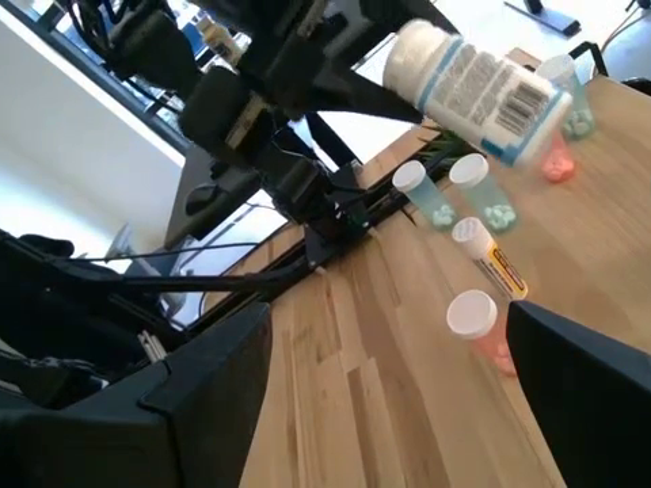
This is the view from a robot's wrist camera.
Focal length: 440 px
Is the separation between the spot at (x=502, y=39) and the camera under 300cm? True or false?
True.
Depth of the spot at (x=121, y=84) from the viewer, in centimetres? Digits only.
332.1
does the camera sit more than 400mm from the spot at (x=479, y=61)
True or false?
False.
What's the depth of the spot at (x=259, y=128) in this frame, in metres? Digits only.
0.279
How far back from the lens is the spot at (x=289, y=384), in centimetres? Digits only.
60.5
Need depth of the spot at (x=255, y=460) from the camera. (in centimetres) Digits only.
56.4
